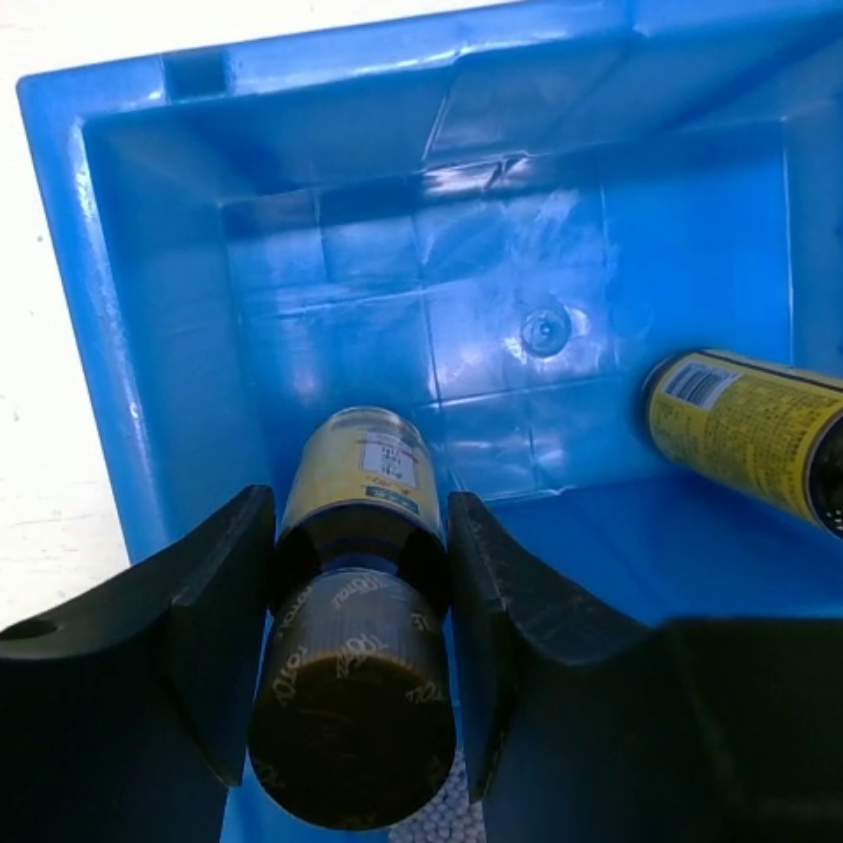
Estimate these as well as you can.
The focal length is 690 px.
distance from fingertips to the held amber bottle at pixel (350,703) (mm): 56
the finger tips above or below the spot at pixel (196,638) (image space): above
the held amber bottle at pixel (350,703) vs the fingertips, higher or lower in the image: lower
